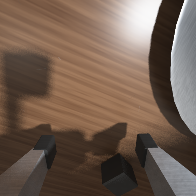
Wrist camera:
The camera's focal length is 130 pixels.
If I drew a straight line from the block seen at (118,175) to the point at (183,158), how long would it be (cm)? Number only.

8.9

From this vantage point, how far off is the block seen at (118,175) (cm)? Number only.

12.8

How far back from the lens is the point at (15,75) (cm)? Number only.

11.4

Order the point at (123,104) and the point at (91,175) by distance to the camera: which is closest?

point at (123,104)

Which has more distance from the camera: the point at (183,158) or the point at (140,53)?

point at (183,158)

What is the depth value of the point at (157,131) (cm)? Number only.

14.1

I want to know how far the point at (45,123) is from the point at (91,175). Give it in cm. Number only.

9.1

What's the depth of the point at (45,123) in this frame (cm)? Number only.

13.3

